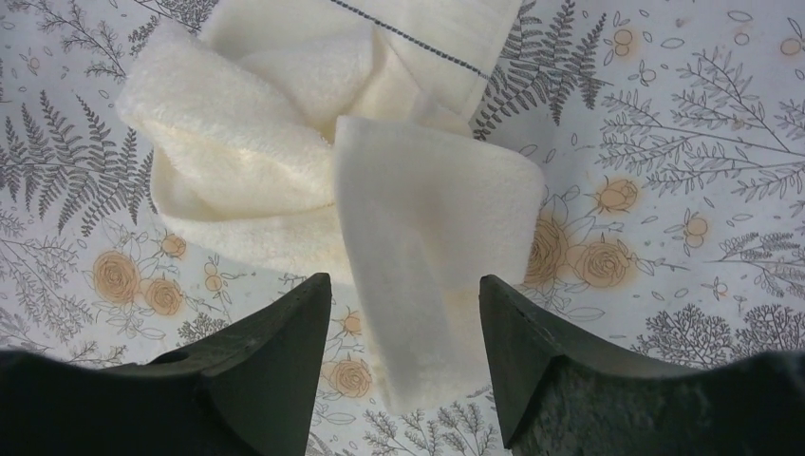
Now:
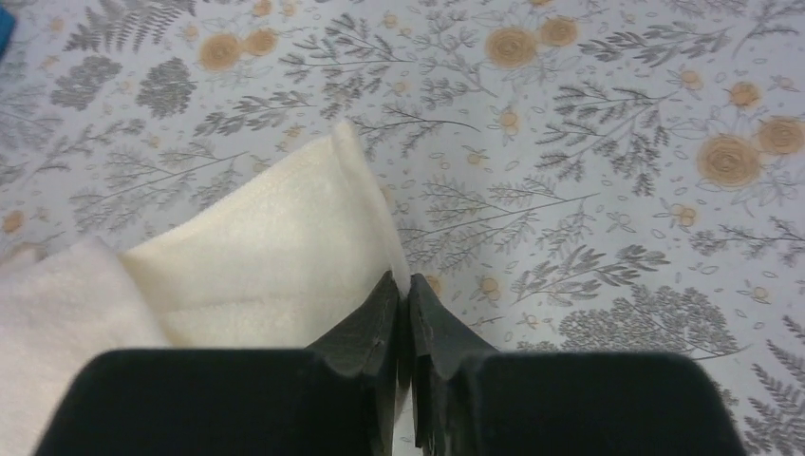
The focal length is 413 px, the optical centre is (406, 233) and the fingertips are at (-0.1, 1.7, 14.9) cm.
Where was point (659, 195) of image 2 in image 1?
out of view
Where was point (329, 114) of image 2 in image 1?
out of view
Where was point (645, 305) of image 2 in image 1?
out of view
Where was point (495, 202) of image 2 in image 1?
[775, 127]
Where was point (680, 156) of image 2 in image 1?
out of view
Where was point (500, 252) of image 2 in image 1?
[737, 194]
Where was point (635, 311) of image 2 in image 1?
out of view
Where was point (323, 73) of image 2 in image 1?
out of view
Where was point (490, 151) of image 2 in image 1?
out of view
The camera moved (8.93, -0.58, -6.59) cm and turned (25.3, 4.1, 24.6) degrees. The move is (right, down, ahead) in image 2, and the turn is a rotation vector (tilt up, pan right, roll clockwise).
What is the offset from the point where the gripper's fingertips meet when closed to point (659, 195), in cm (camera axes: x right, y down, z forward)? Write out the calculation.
In image 1: out of view, so can't triangulate
Depth ≈ 29.2 cm
Right of the camera ≈ 18.1 cm
Down from the camera ≈ -2.7 cm
Offset = (right, down, depth) - fingertips = (18.1, -2.7, 29.2) - (-0.1, 1.7, 14.9) = (18.2, -4.4, 14.3) cm
Between the fingers? no
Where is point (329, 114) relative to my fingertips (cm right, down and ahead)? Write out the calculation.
In image 1: out of view, so can't triangulate
Depth ≈ 34.7 cm
Right of the camera = (x - centre x) · depth / focal length = (329 - 406) · 34.7 / 413 = -6.5 cm
Down from the camera = (y - centre y) · depth / focal length = (114 - 233) · 34.7 / 413 = -10.0 cm
Offset = (right, down, depth) - fingertips = (-6.5, -10.0, 34.7) - (-0.1, 1.7, 14.9) = (-6.4, -11.7, 19.8) cm
Between the fingers? no
